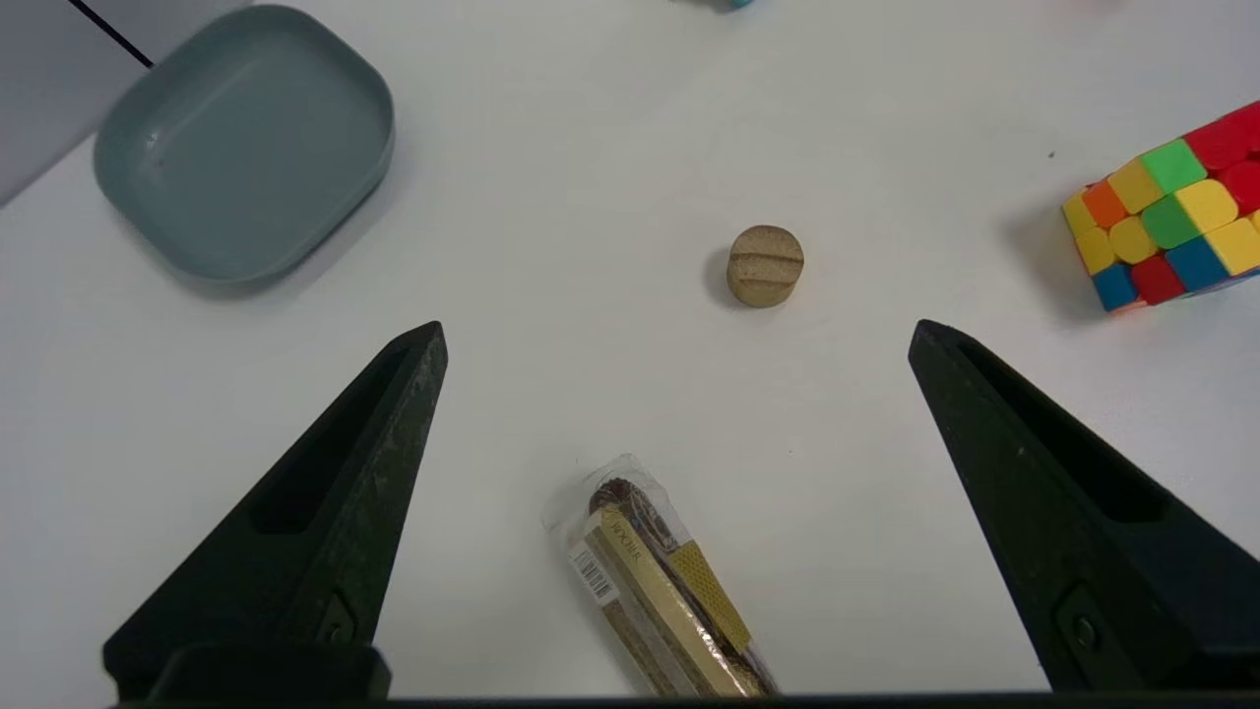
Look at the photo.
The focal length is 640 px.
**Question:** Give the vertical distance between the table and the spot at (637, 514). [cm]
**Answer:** 3.2 centimeters

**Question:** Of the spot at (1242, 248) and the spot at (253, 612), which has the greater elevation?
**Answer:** The spot at (253, 612)

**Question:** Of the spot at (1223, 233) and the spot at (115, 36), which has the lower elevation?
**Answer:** The spot at (115, 36)

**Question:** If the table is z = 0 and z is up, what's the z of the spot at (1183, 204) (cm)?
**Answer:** 5.6 centimeters

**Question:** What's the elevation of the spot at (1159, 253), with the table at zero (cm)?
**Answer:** 3.6 centimeters

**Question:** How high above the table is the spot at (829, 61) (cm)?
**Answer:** 0.0 centimeters

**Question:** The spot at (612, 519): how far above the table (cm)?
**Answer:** 3.5 centimeters

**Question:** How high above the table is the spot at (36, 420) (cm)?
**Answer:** 0.0 centimeters

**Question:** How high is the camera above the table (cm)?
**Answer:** 28.1 centimeters

